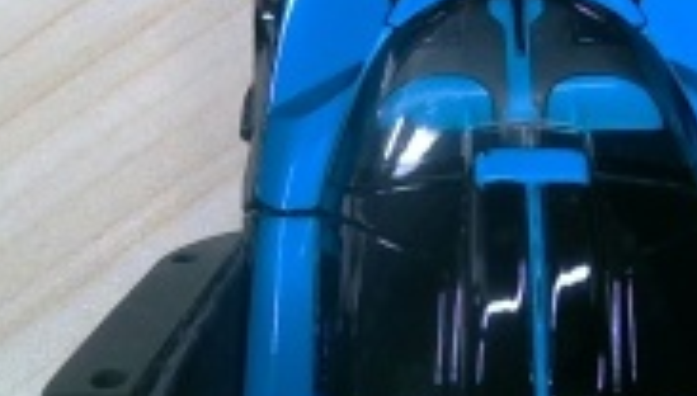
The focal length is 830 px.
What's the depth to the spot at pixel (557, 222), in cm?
approx. 7.7 centimeters
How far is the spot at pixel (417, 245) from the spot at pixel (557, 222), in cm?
approx. 1.4 centimeters
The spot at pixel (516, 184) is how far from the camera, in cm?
approx. 7.8 centimeters
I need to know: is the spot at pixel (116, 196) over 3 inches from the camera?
yes
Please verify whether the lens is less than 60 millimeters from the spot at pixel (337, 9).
no
